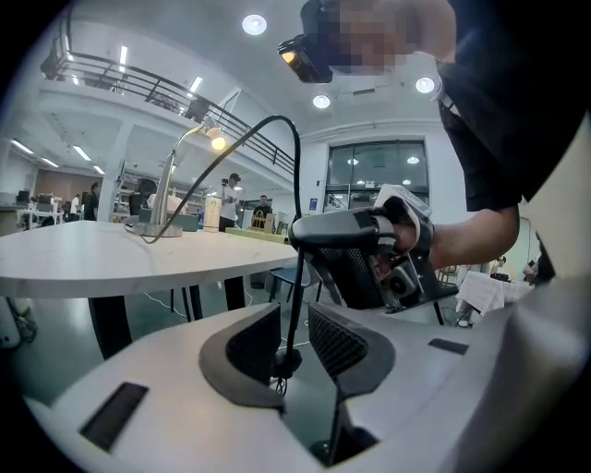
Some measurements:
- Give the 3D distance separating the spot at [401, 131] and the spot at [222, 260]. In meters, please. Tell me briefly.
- Around 5.83 m, point to point.
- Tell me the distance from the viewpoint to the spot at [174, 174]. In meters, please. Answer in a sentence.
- The spot at [174, 174] sits about 3.62 m away.
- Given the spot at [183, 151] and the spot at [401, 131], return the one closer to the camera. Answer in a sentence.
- Pretty sure it's the spot at [183, 151].
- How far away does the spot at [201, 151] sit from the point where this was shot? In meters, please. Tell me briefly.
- Roughly 2.53 m.
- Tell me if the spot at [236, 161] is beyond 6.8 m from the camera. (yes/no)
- No
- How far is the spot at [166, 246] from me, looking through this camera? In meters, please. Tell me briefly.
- 0.20 m or so.
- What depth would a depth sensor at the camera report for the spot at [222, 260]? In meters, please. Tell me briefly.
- Maybe 0.19 m.
